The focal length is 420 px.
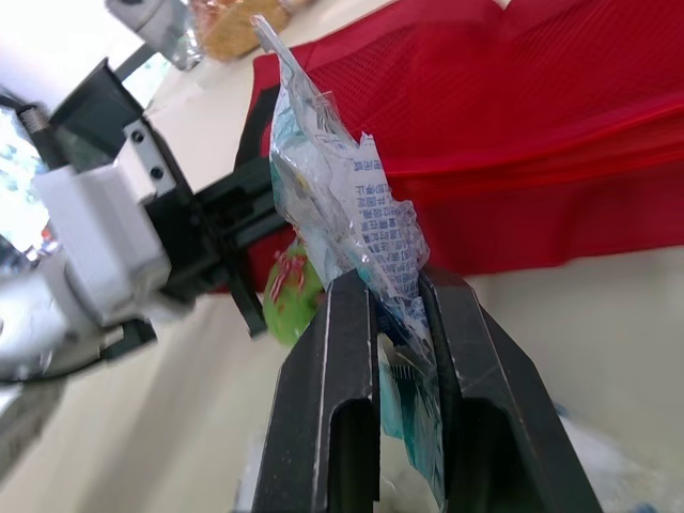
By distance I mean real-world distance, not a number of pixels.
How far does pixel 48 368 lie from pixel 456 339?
204 mm

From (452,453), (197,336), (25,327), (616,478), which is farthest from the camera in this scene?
(197,336)

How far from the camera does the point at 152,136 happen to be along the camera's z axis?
7.57 inches

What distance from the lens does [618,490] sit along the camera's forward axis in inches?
4.54

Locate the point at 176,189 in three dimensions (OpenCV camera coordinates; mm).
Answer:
(-76, -31, 187)

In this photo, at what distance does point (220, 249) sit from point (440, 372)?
0.505 ft

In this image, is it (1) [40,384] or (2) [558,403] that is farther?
(1) [40,384]

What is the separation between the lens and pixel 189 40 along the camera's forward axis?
0.600 m

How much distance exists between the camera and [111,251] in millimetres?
133

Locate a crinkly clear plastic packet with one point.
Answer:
[342, 204]

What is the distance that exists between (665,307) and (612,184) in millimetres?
44

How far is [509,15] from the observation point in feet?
0.724

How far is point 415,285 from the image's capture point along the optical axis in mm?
77

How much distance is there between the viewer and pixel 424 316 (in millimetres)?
73

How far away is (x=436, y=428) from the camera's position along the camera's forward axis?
0.067 m

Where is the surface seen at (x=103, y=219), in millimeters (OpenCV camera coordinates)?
(-79, -12, 134)

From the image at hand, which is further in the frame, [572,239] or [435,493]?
[572,239]
